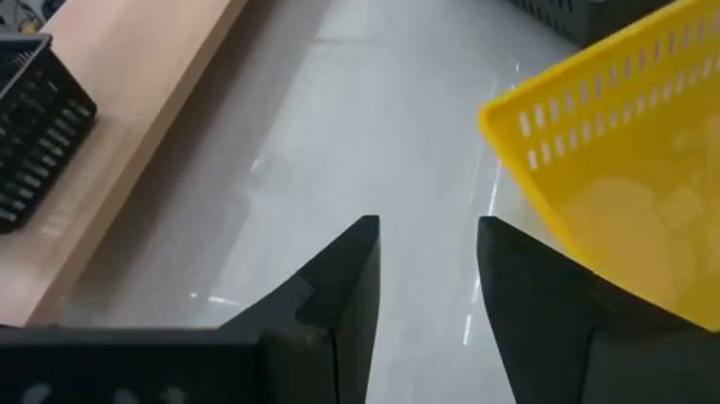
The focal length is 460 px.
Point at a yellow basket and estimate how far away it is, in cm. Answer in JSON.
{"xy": [660, 142], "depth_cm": 21.9}
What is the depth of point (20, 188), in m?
0.25
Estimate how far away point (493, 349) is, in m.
0.20
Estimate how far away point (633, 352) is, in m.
0.05
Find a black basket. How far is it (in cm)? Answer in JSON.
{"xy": [14, 108], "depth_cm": 24.2}
